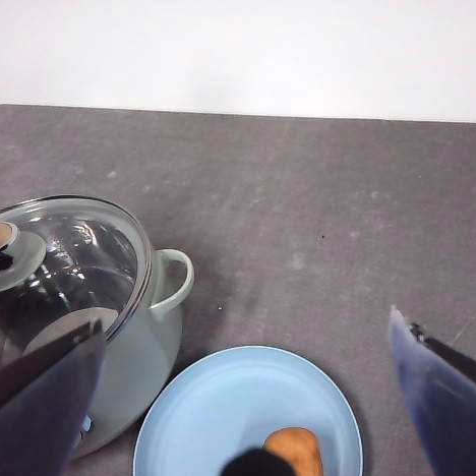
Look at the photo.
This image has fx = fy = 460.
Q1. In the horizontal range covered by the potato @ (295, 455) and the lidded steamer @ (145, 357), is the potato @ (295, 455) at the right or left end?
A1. right

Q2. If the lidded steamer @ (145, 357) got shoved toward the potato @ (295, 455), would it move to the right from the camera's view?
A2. yes

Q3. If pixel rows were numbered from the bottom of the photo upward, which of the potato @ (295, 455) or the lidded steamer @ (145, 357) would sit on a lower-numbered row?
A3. the potato

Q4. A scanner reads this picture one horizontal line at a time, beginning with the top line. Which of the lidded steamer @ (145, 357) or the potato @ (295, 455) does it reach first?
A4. the lidded steamer

